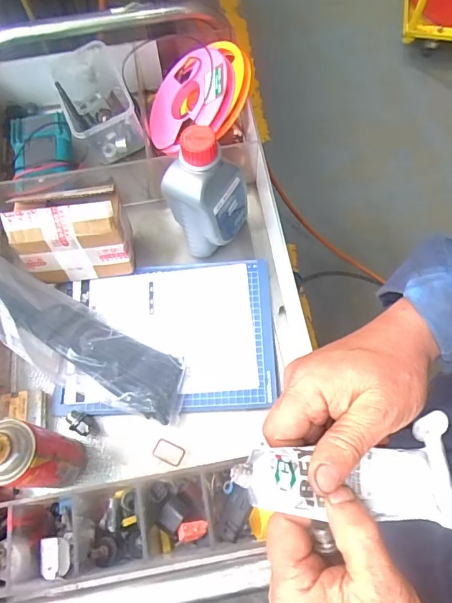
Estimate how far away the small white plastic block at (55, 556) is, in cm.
46.6
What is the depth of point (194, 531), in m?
0.511
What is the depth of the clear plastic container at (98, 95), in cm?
75.4
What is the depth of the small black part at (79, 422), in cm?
60.0
